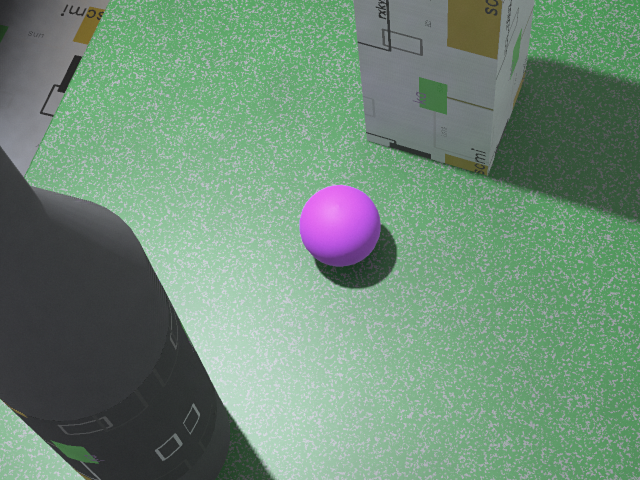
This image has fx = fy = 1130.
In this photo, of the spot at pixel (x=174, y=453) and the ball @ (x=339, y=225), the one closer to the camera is the spot at pixel (x=174, y=453).
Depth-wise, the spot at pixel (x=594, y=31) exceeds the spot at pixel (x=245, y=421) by 88 millimetres.
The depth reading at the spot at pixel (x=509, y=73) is 581 millimetres.
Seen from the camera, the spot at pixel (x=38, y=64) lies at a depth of 1706 millimetres.
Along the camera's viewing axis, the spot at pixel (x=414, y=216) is 618 millimetres out.
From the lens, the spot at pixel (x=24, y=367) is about 385 millimetres away.
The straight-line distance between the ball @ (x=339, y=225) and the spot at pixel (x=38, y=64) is 1240 millimetres.
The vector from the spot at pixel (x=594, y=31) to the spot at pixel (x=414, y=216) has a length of 160 millimetres.
